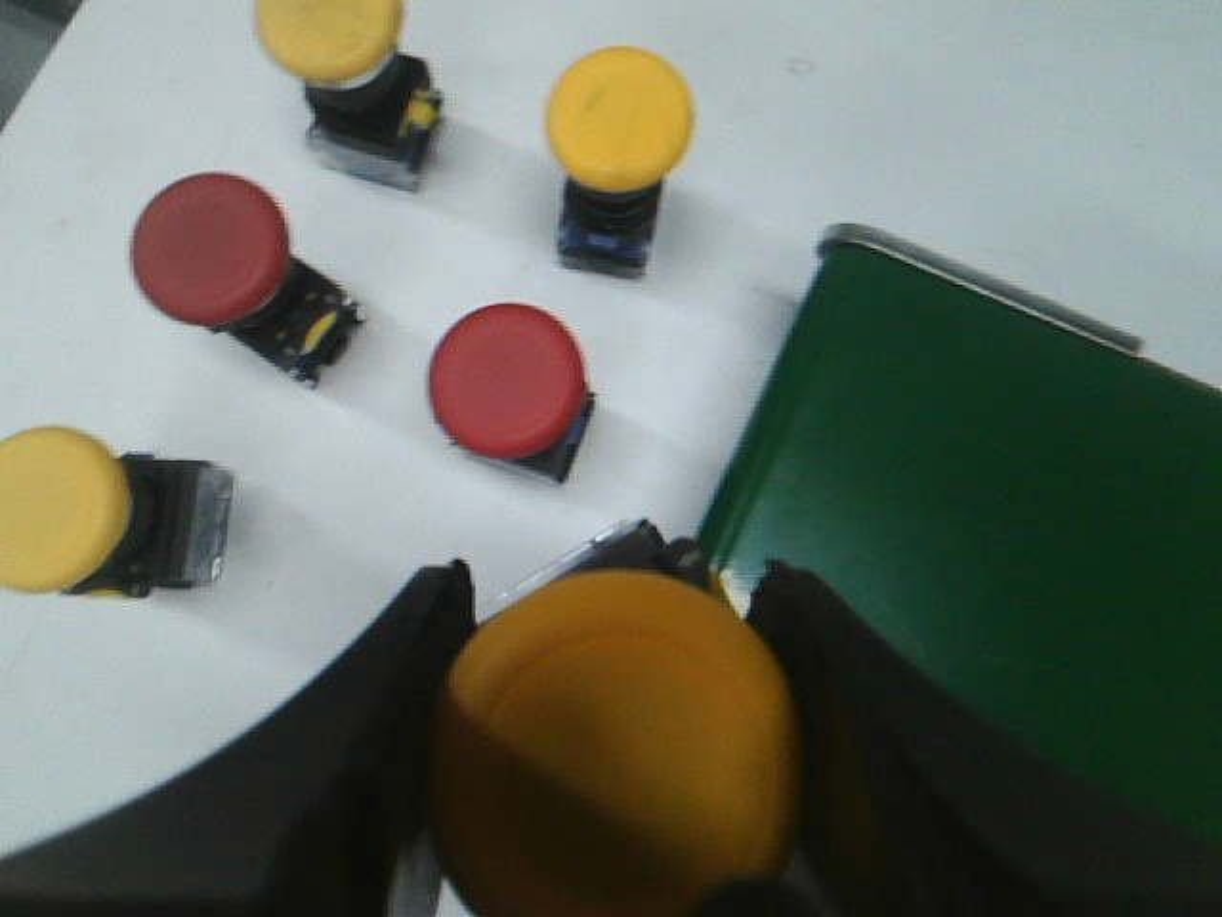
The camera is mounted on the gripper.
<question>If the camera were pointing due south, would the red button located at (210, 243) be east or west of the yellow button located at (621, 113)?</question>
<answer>East.</answer>
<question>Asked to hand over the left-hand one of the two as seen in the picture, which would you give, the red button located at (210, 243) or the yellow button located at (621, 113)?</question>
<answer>The red button.</answer>
